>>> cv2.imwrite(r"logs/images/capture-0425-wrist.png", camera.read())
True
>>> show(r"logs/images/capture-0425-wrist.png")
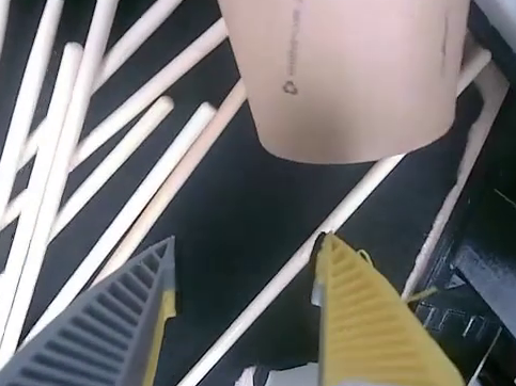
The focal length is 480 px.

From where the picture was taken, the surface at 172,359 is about 0.206 metres away.
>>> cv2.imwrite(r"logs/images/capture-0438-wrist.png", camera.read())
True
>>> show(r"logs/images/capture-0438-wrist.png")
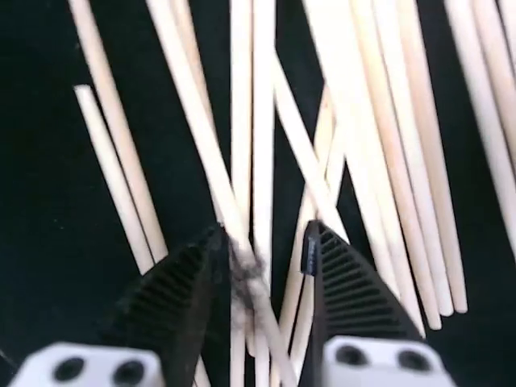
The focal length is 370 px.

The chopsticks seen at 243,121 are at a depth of 0.117 metres.
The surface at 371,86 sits 0.112 metres from the camera.
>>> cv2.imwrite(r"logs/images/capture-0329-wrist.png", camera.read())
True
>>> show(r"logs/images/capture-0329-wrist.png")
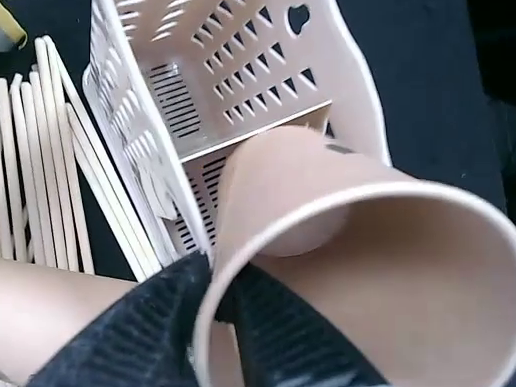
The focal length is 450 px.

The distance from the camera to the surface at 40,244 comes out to 0.259 metres.
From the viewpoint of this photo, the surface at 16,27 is 0.245 metres away.
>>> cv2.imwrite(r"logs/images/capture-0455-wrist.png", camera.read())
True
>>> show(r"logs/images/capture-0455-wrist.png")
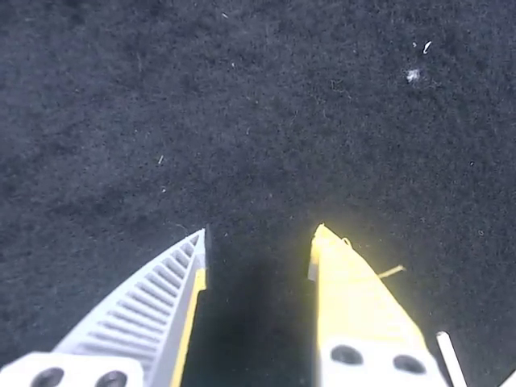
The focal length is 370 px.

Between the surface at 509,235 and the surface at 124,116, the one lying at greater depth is the surface at 509,235.
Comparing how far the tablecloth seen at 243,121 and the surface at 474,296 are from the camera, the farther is the surface at 474,296.
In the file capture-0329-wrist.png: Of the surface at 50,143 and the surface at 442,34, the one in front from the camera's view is the surface at 50,143.
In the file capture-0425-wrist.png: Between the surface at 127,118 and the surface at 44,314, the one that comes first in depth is the surface at 127,118.
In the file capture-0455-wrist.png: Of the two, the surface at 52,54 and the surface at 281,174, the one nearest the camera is the surface at 52,54.
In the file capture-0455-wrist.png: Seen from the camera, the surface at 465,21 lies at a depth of 0.187 metres.
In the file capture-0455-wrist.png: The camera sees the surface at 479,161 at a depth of 0.187 metres.
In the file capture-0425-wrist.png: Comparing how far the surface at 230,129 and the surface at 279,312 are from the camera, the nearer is the surface at 230,129.
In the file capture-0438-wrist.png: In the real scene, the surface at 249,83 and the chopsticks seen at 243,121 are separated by 0.012 metres, point to point.
